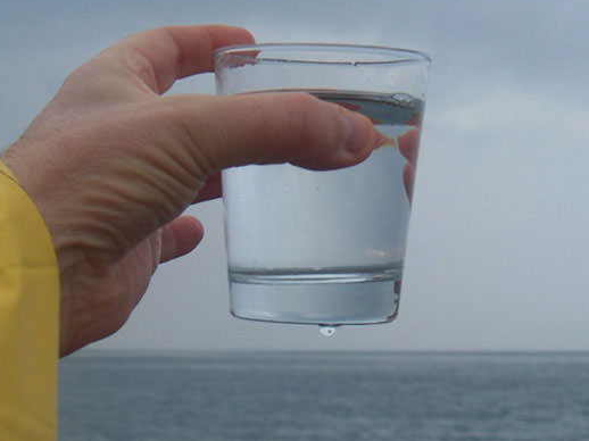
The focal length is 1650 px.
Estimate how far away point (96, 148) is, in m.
0.534
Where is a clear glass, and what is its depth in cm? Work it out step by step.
Location: (331, 209)
Opposite edges: (306, 323), (345, 46)
Size in pixels = sqrt((345 - 306)**2 + (323 - 46)**2) = 280 px
Physical size ~ 9.5 cm
Distance = focal length * physical size / size in pixels = 1650 * 9.5 / 280 = 56.0 cm
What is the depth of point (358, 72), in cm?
55.8
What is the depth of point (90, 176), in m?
0.531
